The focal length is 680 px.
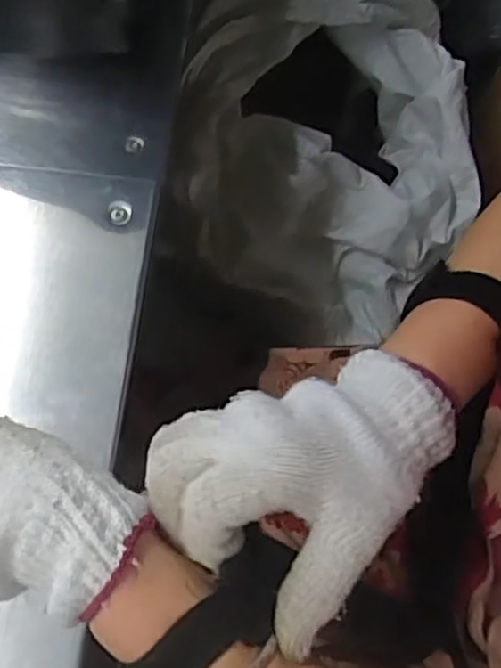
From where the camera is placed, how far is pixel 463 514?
1.271ft

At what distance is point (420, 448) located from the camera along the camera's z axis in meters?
0.32

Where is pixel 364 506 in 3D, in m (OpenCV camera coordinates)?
(0.048, 0.073, 0.303)

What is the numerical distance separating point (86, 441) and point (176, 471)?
5.50 inches

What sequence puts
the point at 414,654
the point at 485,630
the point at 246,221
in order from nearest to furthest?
the point at 485,630 < the point at 414,654 < the point at 246,221

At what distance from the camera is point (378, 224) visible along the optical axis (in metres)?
0.86

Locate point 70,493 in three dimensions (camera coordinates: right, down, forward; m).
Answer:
(-0.074, 0.066, 0.284)

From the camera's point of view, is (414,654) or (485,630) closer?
(485,630)

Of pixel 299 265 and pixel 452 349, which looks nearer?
pixel 452 349

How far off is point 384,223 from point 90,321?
505 millimetres

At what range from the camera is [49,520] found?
27.9 cm

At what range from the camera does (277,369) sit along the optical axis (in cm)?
64.5

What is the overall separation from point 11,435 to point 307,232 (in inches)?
23.64

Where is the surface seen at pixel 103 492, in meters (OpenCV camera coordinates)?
(-0.062, 0.067, 0.292)

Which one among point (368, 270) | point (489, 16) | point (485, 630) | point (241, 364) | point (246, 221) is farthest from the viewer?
point (489, 16)

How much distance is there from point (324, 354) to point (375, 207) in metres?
0.31

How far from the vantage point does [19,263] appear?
461 mm

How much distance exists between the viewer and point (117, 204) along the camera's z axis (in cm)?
48.4

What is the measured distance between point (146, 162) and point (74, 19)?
11.8cm

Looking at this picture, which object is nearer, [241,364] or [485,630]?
[485,630]

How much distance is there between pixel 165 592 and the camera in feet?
0.95

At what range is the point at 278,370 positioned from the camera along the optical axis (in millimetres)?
644

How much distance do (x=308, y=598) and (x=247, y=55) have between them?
0.64m
